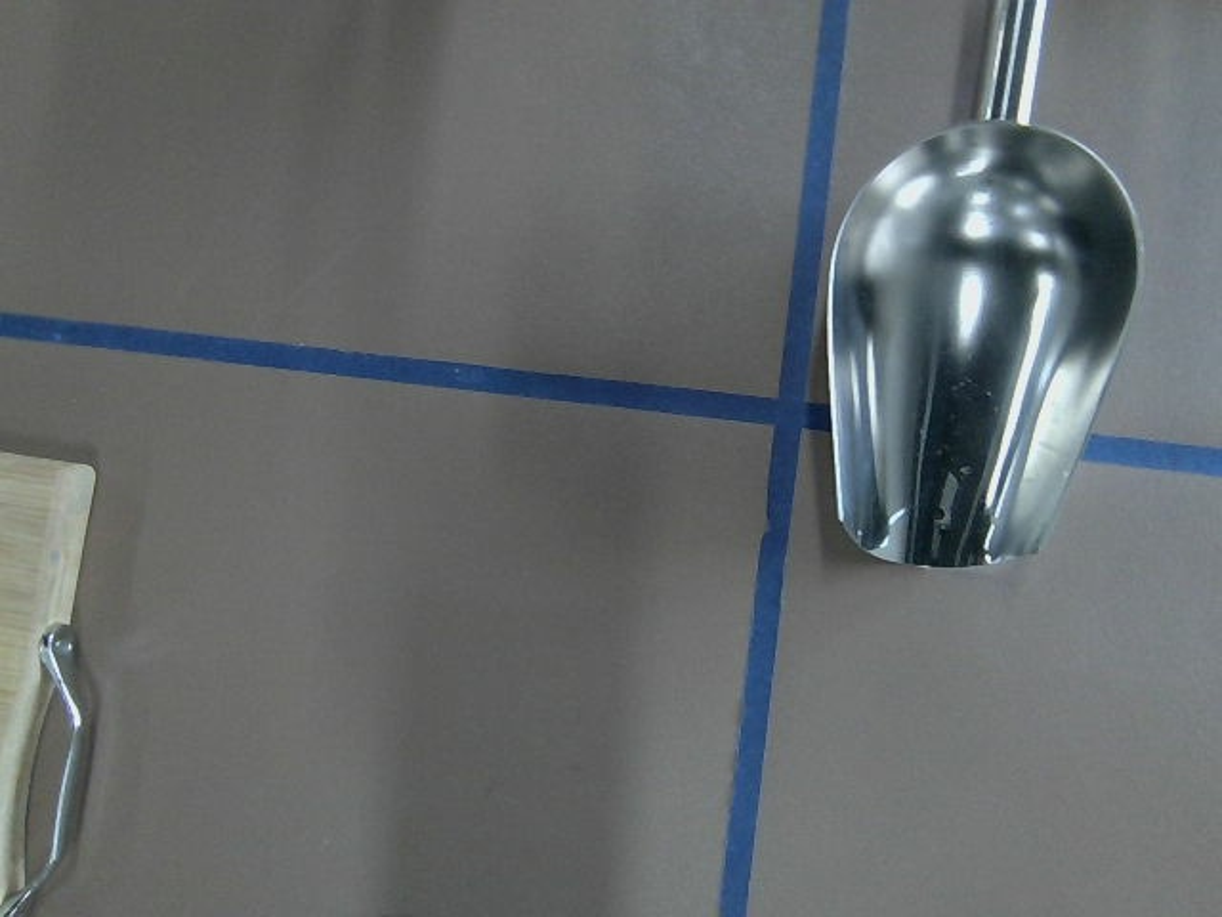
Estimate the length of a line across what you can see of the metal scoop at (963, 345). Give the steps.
Real span ≈ 16.4 cm
Endpoints: (906, 562), (1034, 83)
Span in the image = sqrt((1034 - 906)^2 + (562 - 83)^2) = 496 px
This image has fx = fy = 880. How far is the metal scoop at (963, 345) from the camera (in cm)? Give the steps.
Distance = focal length * real span / span in the image = 880 * 16.4 / 496 = 29.1 cm
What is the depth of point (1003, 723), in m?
0.31
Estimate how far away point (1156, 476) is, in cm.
31.4
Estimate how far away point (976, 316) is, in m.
0.29
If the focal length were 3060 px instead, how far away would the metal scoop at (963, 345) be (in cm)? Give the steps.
Distance = focal length * real span / span in the image = 3060 * 16.4 / 496 = 101.2 cm
